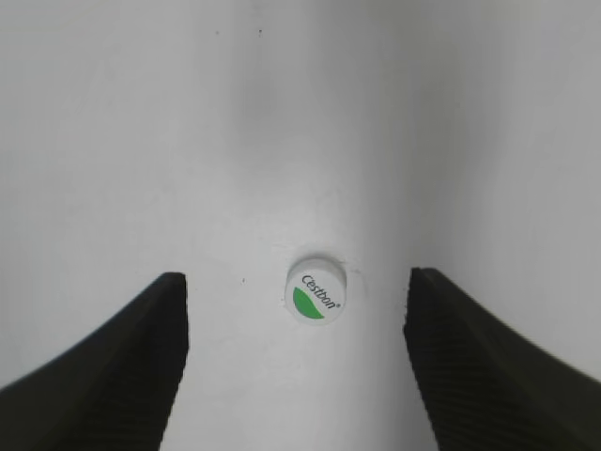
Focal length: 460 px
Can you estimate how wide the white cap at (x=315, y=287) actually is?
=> 1.1 in
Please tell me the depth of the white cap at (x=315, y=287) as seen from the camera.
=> 8.7 in
